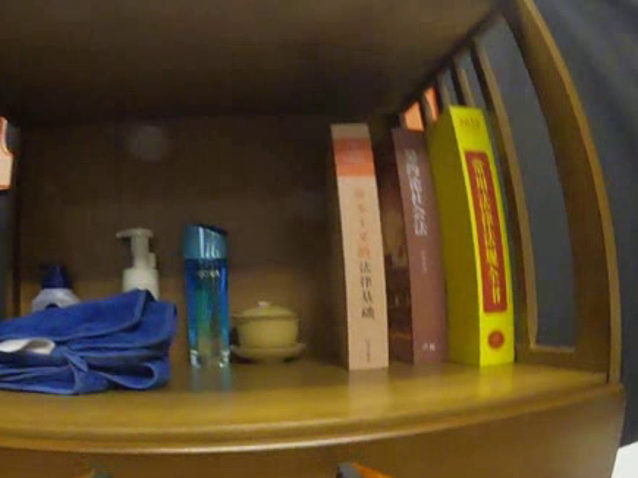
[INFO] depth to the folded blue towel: 36.1 centimeters
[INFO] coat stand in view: no
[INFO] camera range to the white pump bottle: 61.0 centimeters
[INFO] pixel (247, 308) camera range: 66.7 centimeters
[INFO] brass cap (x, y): not in this picture
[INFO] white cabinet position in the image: not in view
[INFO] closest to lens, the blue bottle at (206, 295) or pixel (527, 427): pixel (527, 427)
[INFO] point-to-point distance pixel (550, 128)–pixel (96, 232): 59.8 centimeters
